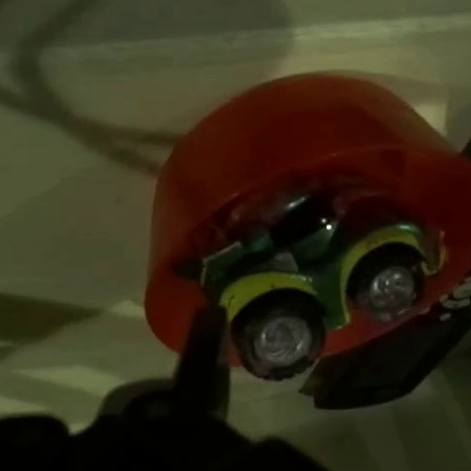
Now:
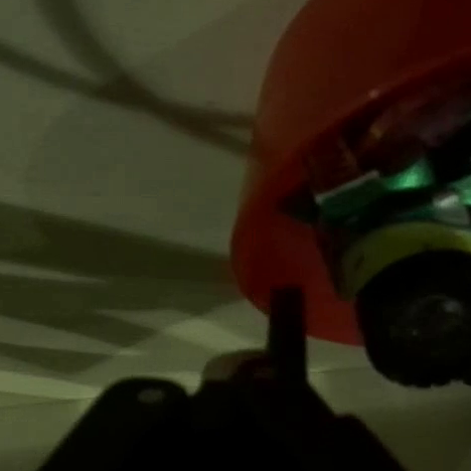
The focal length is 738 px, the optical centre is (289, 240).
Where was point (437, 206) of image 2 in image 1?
[277, 261]
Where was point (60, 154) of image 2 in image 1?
[3, 244]
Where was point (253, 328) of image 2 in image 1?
[142, 376]
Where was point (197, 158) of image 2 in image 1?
[105, 241]
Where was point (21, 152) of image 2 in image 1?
out of view
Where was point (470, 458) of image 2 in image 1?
[323, 467]
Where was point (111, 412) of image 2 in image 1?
on the gripper
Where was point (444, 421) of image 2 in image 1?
[300, 440]
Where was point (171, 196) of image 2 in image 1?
[84, 271]
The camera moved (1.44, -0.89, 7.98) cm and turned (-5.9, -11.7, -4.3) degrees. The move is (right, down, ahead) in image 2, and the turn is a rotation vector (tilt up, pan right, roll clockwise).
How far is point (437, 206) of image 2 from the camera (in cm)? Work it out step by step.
Match in image 1: (277, 261)
Lens distortion: small
Corrected for the turn = (277, 261) rotated by (5.9, 11.7, 4.3) degrees = (431, 189)
Disparity in y = 189 - 206 = -17 px
Pixels from centre = 189 - 240 = -51 px
Depth = (focal length * move down - pixels from centre * move ahead) / disparity = (738 * (-0.89) - (-51) * 7.98) / (-17) = (-656.82 - (-406.98)) / (-17) = -249.84 / (-17) = 14.7 cm
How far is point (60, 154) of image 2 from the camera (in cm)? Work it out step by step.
Match in image 1: (3, 244)
Lens distortion: small
Corrected for the turn = (3, 244) rotated by (5.9, 11.7, 4.3) degrees = (168, 154)
Disparity in x = 168 - 60 = 108 px
Pixels from centre = 168 - 289 = -121 px
Depth = (focal length * move right - pixels from centre * move ahead) / disparity = (738 * 1.44 - (-121) * 7.98) / 108 = (1062.72 - (-965.58)) / 108 = 2028.3 / 108 = 18.8 cm
